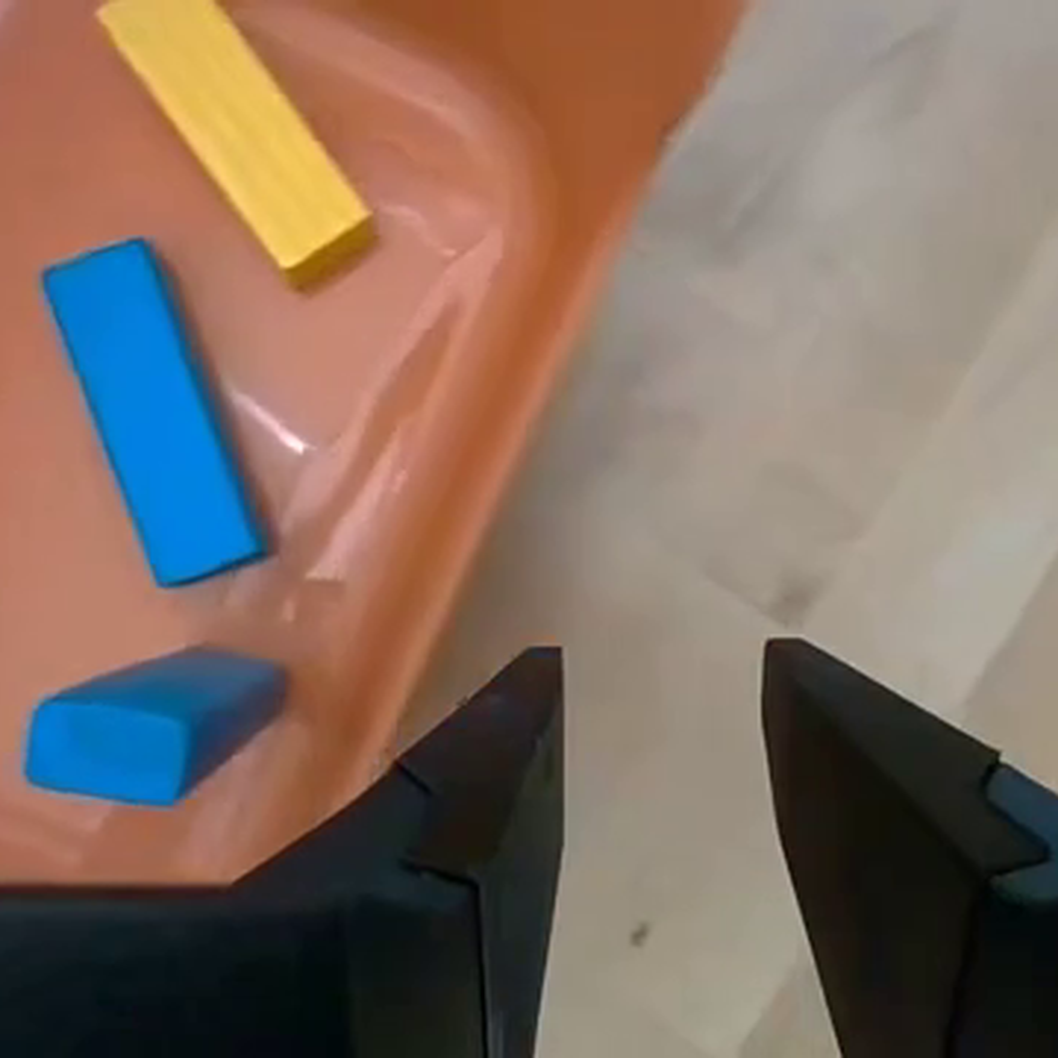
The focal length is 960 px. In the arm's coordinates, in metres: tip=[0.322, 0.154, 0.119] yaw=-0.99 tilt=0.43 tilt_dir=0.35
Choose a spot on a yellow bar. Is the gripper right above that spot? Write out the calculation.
Yellow bar: pixel (242, 133)
Going straight down, the gripper lands at: (562, 653)
Gap right in the image ≈ -0.073 m
Gap up in the image ≈ 0.116 m
Image right, in the arm's axes = (cos(yaw), sin(yaw)) = (cos(-0.99), sin(-0.99)) = (0.549, -0.836)
Image up, in the arm's axes = (-sin(yaw), cos(yaw)) = (0.836, 0.549)
Move = gap right · image right + gap up · image up = -0.073 · (0.549, -0.836) + 0.116 · (0.836, 0.549) = (0.057, 0.125) m
Target = tip + move = (0.322, 0.154) + (0.057, 0.125) = (0.379, 0.279) m
Length of the move = √(0.057² + 0.125²) = 0.137 m
Lined up (within 0.02 m)? 0.137 ≥ 0.02, so no
